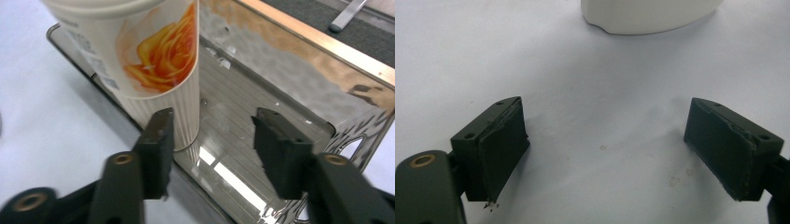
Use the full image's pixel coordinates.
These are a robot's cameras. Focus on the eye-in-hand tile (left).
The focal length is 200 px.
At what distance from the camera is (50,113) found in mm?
232

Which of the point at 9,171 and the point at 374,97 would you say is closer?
the point at 374,97

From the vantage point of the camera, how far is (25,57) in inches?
10.60

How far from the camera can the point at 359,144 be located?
149mm

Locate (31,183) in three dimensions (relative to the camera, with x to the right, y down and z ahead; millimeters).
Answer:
(-164, 70, 199)

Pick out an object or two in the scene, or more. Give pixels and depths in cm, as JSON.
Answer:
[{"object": "tray floor", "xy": [237, 92], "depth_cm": 23.7}]

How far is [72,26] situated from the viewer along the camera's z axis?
3.34 inches

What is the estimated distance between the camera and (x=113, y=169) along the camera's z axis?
6.4 cm

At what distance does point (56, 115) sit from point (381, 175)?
348 mm

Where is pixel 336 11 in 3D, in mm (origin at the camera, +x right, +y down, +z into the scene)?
(845, -607, 1209)

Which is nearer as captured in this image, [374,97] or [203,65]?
[374,97]

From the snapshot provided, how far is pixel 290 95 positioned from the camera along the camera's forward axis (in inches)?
9.13

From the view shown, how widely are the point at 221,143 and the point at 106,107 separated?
5.38 inches

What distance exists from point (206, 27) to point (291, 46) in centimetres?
11.5

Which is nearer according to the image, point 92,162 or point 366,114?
point 366,114

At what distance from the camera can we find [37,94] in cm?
24.4

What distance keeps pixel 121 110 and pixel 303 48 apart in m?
0.196

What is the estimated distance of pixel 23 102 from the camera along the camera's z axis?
24.0 cm
